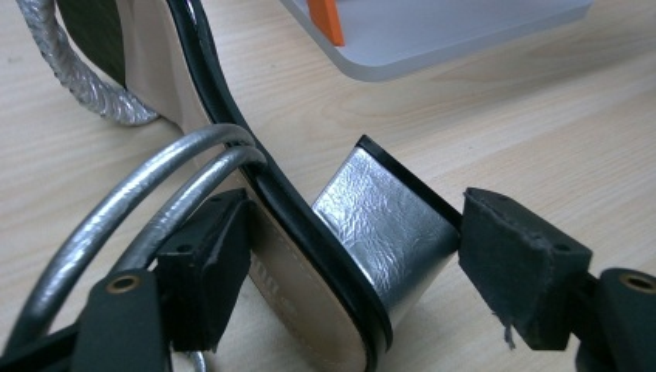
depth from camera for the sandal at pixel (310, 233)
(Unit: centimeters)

~7.9 cm

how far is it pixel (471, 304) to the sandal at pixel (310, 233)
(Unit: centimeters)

~10.1 cm

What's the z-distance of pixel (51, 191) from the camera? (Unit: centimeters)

~16.4 cm

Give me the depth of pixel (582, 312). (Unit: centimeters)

~6.2 cm

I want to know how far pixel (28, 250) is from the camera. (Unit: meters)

~0.146 m

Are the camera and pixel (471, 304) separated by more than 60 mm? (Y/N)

Y

